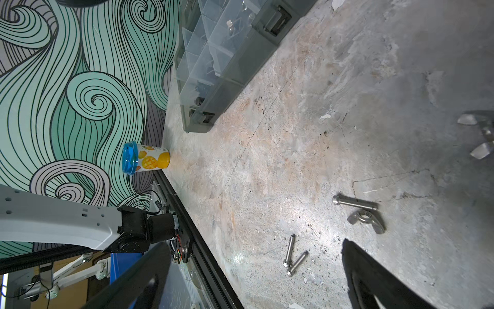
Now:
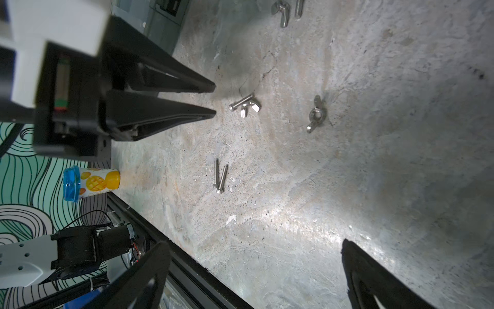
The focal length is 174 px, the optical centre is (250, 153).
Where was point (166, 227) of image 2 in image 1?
[213, 245]
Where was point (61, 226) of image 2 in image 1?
[116, 186]
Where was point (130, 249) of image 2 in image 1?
[173, 238]
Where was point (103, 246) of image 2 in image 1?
[153, 232]
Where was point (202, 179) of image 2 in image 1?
[268, 238]
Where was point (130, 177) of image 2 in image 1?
[180, 167]
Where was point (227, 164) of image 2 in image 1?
[307, 252]
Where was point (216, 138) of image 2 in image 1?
[298, 211]
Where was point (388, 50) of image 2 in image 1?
out of view
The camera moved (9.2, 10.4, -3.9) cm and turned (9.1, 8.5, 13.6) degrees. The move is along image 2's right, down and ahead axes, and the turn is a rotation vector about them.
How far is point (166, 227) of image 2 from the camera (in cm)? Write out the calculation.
In image 1: (213, 245)
Lens distortion: small, but non-square pixels can throw off triangulation
Depth ≈ 33.9 cm
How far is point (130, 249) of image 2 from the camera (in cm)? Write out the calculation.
In image 1: (173, 238)
Lens distortion: small, but non-square pixels can throw off triangulation
Depth ≈ 42.7 cm
